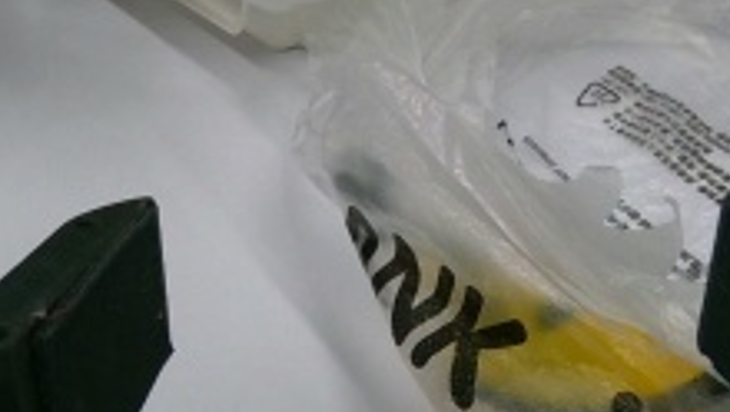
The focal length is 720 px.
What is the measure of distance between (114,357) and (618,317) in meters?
0.113

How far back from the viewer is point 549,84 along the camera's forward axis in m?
0.298

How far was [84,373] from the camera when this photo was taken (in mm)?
75

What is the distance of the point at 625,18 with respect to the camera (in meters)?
0.309

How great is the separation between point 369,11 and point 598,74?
3.94 inches

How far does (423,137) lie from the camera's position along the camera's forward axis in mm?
205

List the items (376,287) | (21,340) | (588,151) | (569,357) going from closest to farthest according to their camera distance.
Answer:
1. (21,340)
2. (569,357)
3. (376,287)
4. (588,151)

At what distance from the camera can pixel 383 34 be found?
0.268 m

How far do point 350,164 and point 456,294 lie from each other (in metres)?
0.052

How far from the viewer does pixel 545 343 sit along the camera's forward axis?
159mm

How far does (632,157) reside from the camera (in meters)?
0.260

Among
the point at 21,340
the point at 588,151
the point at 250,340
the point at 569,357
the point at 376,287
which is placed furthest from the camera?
the point at 588,151

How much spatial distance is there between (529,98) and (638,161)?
5.4cm

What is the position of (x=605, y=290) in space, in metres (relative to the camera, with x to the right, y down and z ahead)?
(0.054, 0.019, 0.162)

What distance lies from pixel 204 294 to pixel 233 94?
0.116 meters

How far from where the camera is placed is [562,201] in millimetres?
187

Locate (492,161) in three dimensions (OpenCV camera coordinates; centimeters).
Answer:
(3.5, -1.2, 19.8)

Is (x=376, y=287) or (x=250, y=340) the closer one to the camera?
(x=376, y=287)

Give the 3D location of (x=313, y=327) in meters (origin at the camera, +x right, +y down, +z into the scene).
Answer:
(-0.016, 0.038, 0.228)

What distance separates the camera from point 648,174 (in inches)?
9.94

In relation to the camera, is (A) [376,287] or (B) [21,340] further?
(A) [376,287]

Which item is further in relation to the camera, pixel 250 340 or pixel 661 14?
pixel 661 14
